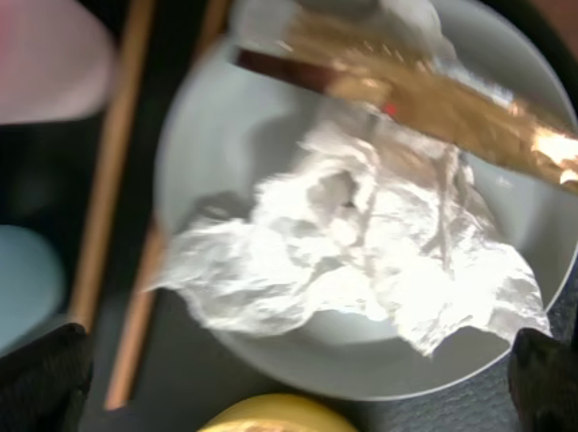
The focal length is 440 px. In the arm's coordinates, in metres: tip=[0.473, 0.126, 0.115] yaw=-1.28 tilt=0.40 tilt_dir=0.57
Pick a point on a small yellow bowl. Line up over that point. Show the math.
Small yellow bowl: at (279, 412)
Going straight down, the gripper lands at: (326, 255)
Error right in the image ≈ -0.020 m
Error up in the image ≈ -0.070 m
Image right, in the arm's axes = (cos(yaw), sin(yaw)) = (cos(-1.28), sin(-1.28)) = (0.287, -0.958)
Image up, in the arm's axes = (-sin(yaw), cos(yaw)) = (0.958, 0.287)
Move = error right × image right + error up × image up = -0.020 × (0.287, -0.958) + (-0.070) × (0.958, 0.287) = (-0.073, -0.001) m
Goal = tip + move = (0.473, 0.126) + (-0.073, -0.001) = (0.400, 0.125) m
Length of the move = √((-0.073)² + (-0.001)²) = 0.073 m
Lined up already (within 0.02 m)? 0.073 ≥ 0.02, so no
